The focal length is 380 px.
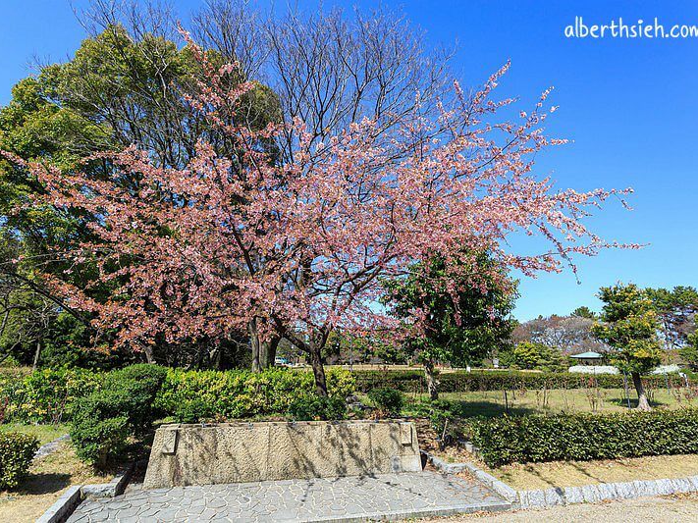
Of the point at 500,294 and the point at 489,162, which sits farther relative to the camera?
the point at 500,294

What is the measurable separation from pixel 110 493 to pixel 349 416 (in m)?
3.91

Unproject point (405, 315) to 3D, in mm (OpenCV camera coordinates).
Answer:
(1496, 1419, 10017)

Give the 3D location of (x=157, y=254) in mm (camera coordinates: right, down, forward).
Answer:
(-3544, -129, 6930)

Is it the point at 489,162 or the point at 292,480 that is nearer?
the point at 292,480

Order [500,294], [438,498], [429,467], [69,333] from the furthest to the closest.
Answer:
[69,333]
[500,294]
[429,467]
[438,498]

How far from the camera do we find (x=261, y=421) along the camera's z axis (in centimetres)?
654

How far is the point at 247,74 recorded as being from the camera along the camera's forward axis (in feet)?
35.0

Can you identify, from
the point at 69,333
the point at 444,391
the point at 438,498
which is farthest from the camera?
the point at 444,391

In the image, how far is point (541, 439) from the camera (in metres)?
6.76

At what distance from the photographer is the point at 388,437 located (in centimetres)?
649

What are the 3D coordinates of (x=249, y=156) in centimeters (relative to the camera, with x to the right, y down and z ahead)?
(-178, -188, 674)

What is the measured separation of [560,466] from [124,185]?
13775 millimetres

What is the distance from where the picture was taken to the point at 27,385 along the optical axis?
850cm

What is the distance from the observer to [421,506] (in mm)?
5101

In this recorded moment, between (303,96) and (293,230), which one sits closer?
(293,230)

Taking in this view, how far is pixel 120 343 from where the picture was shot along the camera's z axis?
24.2 feet

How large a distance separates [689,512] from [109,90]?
1637cm

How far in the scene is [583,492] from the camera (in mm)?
5710

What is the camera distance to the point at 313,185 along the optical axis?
6561 millimetres

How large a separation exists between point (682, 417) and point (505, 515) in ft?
17.8

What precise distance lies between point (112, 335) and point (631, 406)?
20.1m

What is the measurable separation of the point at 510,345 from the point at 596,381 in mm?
11420
